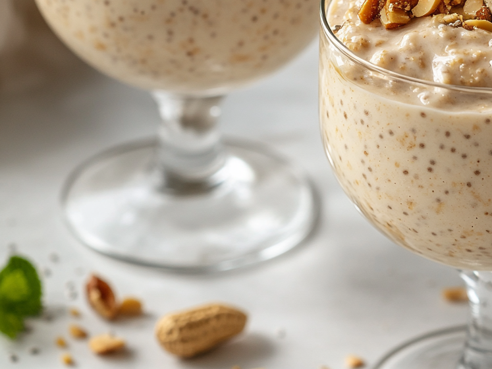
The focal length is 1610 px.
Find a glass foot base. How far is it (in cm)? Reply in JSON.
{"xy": [193, 215], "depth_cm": 48.4}
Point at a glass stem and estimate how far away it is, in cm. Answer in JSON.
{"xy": [189, 142], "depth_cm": 48.8}
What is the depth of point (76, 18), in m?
0.428
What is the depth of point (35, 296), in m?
0.432
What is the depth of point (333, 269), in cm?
45.7
